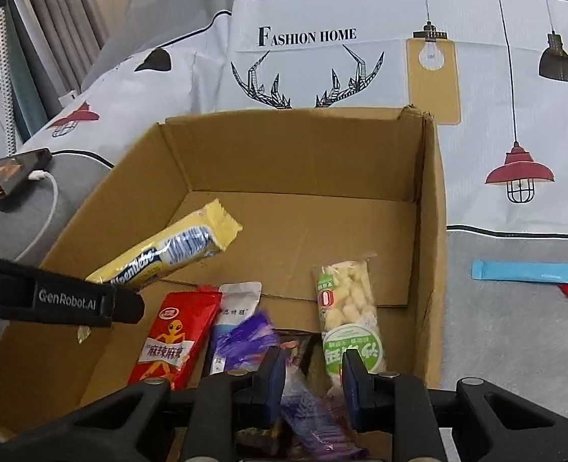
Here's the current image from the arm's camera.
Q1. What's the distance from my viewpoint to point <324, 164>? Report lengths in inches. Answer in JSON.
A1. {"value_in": 14.7}

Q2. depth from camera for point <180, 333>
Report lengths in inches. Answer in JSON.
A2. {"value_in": 11.5}

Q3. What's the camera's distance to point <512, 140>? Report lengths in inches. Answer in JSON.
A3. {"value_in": 14.6}

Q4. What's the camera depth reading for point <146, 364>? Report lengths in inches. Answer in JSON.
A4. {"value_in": 11.1}

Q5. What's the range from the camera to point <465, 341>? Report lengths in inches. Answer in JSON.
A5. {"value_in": 11.2}

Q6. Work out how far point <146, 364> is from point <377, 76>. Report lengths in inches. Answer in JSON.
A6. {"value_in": 15.4}

